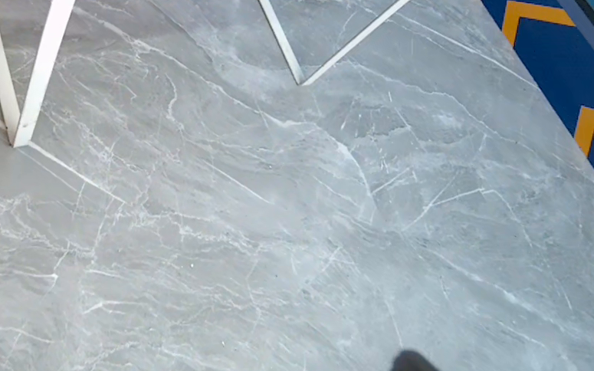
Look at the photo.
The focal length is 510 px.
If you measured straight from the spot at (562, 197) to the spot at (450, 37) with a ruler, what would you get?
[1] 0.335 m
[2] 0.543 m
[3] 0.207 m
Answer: 3
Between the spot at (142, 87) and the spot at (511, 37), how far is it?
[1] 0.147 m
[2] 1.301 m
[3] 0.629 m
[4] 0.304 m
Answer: 3
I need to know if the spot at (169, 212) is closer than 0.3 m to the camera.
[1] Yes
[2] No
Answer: 2
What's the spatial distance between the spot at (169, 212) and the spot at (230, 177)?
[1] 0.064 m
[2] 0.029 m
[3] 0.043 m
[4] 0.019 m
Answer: 1
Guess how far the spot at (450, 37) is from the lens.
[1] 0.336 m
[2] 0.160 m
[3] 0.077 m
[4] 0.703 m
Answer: 4
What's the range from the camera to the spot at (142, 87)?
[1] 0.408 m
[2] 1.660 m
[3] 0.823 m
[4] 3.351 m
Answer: 1
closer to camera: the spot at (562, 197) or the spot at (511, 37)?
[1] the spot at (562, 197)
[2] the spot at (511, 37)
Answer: 1
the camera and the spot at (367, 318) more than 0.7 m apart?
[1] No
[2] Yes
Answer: 1
